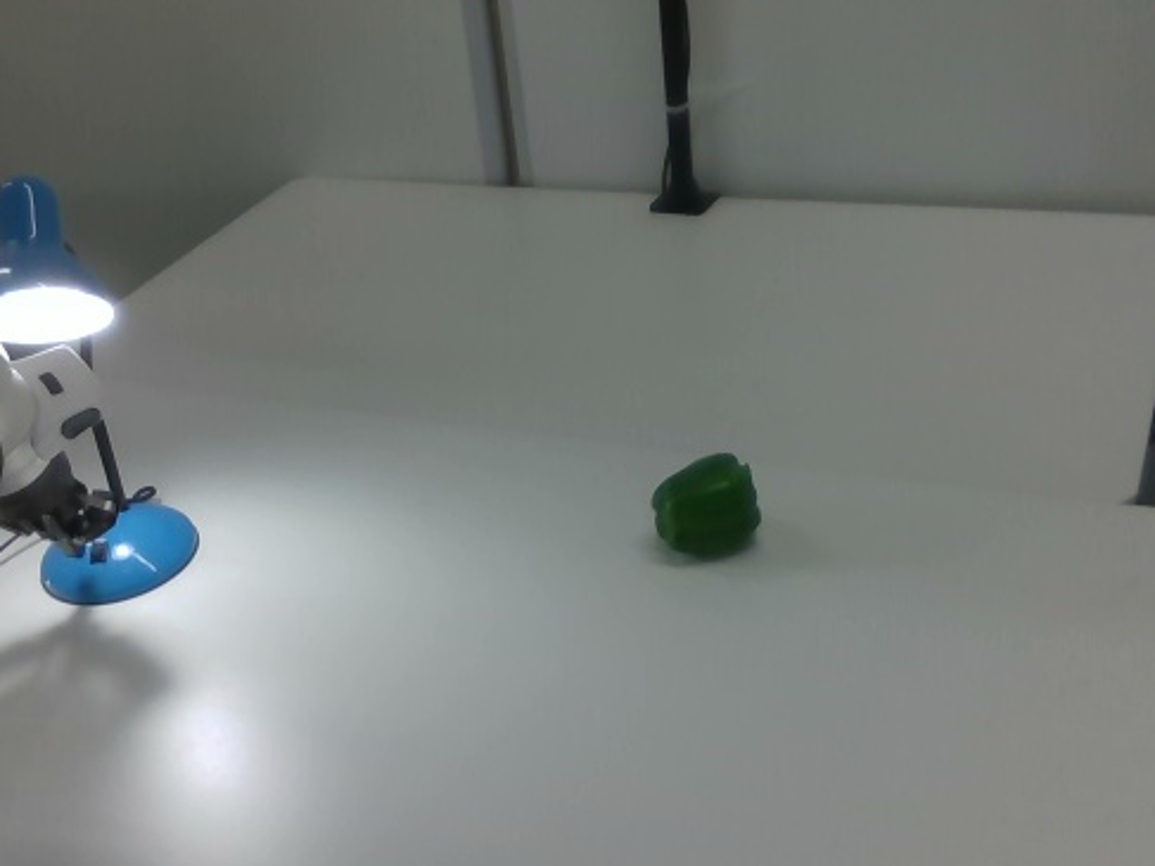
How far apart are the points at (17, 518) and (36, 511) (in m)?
0.016
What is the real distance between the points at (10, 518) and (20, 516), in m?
0.009
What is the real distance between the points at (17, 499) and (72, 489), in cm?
5.6
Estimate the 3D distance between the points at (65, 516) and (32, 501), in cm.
6.6
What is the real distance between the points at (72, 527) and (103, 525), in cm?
4.7
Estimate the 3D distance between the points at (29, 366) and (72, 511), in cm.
13.4
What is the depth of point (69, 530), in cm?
119.0
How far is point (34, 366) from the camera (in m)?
1.075
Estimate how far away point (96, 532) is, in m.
1.184
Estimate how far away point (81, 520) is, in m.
1.199
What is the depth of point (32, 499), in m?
1.096
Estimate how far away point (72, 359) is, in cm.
108.6
